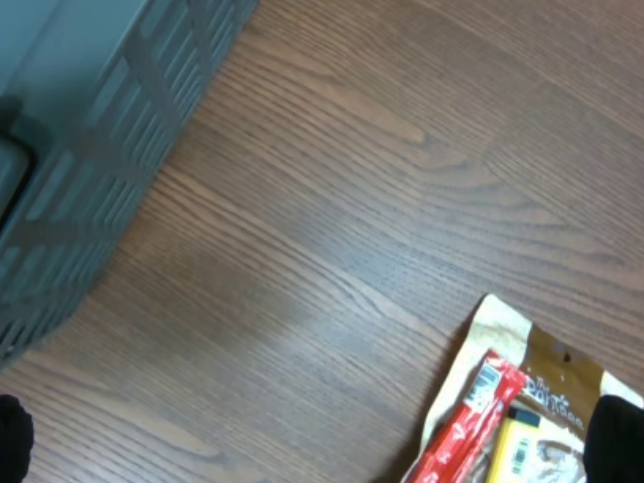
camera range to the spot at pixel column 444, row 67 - 40.1 centimetres.
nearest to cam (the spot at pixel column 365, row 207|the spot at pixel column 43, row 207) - The spot at pixel column 43, row 207.
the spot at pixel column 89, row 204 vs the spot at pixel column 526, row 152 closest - The spot at pixel column 89, row 204.
